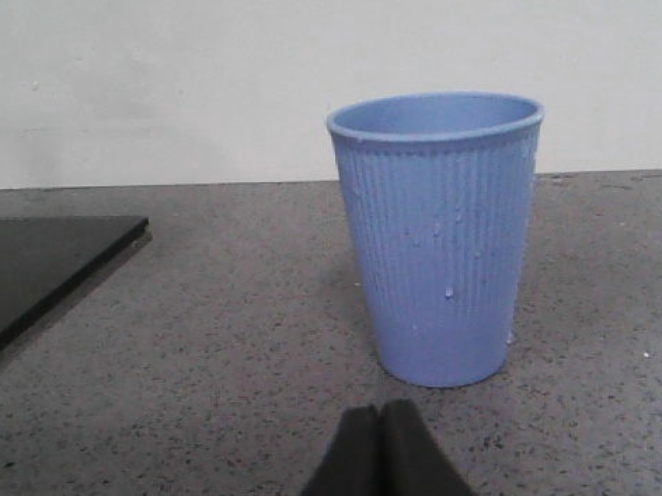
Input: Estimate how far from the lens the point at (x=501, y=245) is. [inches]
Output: About 9.7 in
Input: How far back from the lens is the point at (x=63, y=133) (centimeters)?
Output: About 60.1 cm
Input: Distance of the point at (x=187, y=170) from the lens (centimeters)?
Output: About 59.4 cm
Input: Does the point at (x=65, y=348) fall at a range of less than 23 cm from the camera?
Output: No
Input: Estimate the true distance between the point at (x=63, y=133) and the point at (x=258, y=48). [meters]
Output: About 0.186 m
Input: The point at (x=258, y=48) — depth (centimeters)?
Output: About 54.5 cm
